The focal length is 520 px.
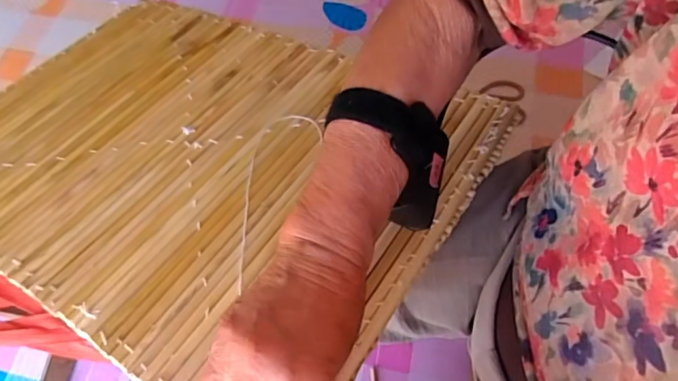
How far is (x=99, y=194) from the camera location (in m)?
0.43

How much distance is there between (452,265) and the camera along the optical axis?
0.42 m

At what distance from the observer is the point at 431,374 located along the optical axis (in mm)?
670

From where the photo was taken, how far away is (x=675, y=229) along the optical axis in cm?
23.0

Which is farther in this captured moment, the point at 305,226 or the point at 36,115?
the point at 36,115

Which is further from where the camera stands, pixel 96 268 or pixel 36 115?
pixel 36 115

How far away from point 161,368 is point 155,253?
0.09 m

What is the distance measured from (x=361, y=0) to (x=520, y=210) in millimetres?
614

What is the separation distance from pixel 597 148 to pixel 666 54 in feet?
0.19

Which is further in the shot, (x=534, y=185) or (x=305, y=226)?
(x=534, y=185)

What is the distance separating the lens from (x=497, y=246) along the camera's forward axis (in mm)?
423

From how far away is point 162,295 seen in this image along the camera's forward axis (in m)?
0.37

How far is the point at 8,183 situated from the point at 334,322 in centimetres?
33.9

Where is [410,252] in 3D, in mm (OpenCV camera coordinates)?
(52, 45, 377)

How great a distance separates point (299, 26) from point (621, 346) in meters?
0.77

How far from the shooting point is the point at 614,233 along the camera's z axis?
271mm

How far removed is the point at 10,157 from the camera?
45.5cm

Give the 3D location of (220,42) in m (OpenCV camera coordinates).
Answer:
(-0.129, -0.160, 0.552)

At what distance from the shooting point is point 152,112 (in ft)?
1.61

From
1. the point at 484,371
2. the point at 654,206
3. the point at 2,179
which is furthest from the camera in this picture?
the point at 2,179

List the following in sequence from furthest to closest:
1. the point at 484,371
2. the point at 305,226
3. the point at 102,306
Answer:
the point at 484,371
the point at 102,306
the point at 305,226

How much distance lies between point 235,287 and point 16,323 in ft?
0.76

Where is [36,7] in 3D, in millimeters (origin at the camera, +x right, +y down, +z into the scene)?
(-541, -327, 901)
